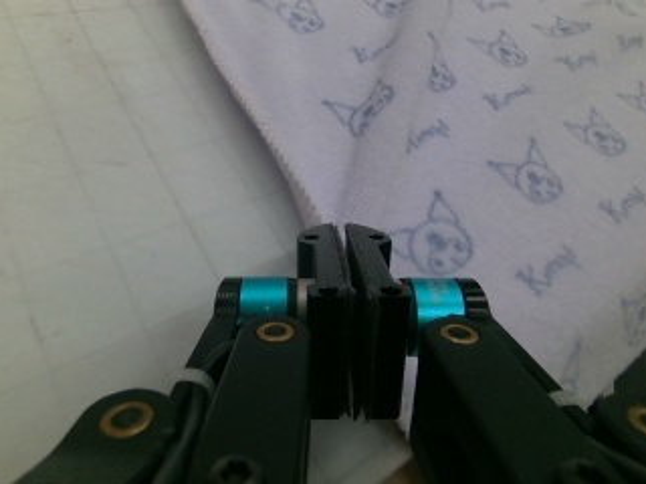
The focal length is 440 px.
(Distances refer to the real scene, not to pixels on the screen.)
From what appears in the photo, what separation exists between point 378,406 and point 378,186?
0.068 metres

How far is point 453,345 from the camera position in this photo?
69mm

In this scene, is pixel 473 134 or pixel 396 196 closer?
pixel 396 196

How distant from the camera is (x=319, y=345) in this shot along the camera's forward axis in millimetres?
78

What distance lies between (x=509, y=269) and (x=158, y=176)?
10.1 centimetres

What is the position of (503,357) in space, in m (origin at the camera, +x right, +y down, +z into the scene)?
(0.027, 0.017, 0.066)

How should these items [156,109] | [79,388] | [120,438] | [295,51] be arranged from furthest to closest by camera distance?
1. [295,51]
2. [156,109]
3. [79,388]
4. [120,438]

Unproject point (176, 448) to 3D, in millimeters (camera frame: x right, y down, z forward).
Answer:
(-18, 25, 53)

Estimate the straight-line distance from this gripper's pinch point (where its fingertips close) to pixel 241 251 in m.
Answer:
0.025

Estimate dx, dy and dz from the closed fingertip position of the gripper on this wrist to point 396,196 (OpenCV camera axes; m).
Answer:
(0.018, -0.021, 0.015)

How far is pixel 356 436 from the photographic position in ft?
0.294

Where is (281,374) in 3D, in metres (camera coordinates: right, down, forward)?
(-0.006, 0.018, 0.060)

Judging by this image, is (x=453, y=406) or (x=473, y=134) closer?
(x=453, y=406)

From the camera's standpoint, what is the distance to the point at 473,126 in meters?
0.172

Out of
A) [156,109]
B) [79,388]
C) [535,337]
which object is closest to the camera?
[79,388]

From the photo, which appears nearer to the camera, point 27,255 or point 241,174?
point 27,255

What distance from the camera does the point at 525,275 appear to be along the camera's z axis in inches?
4.92

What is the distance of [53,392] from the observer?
0.275ft

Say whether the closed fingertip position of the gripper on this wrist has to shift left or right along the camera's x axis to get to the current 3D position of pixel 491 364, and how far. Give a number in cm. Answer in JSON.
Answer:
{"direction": "right", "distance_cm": 2.2}

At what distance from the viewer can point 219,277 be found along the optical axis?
10.8cm

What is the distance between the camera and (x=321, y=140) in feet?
0.442

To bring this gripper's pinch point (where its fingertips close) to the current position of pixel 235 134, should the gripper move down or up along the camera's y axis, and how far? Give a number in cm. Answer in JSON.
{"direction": "up", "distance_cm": 4.1}

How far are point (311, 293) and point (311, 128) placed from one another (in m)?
0.075

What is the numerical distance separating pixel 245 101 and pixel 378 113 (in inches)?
1.93

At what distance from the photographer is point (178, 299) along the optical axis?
102mm

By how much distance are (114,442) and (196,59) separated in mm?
134
